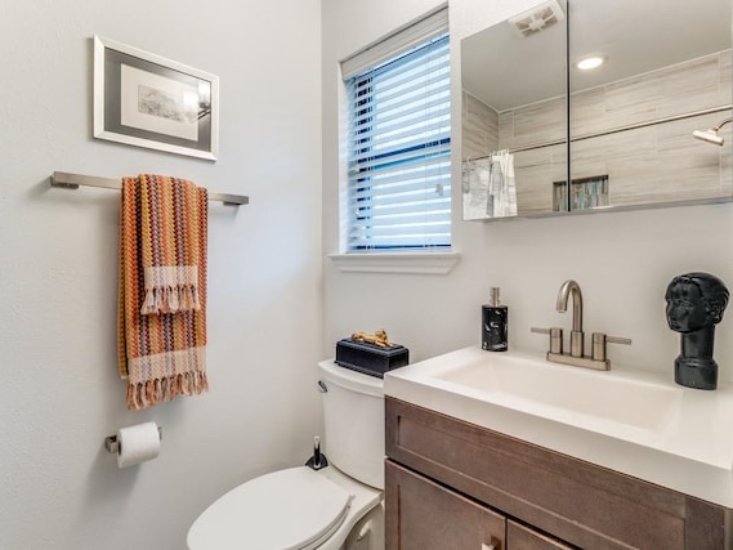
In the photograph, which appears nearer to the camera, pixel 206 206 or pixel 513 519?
pixel 513 519

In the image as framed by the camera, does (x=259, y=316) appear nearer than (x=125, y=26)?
No

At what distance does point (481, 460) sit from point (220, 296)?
1.09m

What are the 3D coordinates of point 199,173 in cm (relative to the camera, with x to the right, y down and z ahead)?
(-62, -37, 140)

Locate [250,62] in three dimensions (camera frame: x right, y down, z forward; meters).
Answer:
(-0.47, -0.86, 1.54)

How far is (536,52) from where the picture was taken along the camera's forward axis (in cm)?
113

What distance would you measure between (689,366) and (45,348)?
5.39ft

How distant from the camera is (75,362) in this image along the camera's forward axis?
44.7 inches

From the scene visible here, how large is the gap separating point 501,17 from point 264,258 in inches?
47.1

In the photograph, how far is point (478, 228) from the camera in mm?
1282

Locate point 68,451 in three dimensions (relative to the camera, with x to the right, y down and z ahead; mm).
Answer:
(-882, 523, 1120)

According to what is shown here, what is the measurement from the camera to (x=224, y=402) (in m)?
1.47

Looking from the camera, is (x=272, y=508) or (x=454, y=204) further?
(x=454, y=204)

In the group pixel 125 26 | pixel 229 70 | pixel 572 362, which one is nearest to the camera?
pixel 572 362

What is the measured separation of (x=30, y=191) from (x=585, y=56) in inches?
62.4

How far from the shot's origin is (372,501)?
1.22m

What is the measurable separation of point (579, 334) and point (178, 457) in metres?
1.37

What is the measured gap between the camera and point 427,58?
148 cm

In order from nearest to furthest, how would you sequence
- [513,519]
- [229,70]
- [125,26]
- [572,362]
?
1. [513,519]
2. [572,362]
3. [125,26]
4. [229,70]

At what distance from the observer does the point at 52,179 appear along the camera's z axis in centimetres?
108

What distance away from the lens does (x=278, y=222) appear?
165 centimetres

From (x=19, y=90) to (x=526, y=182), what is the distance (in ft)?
4.78

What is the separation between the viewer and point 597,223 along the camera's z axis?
1041 mm
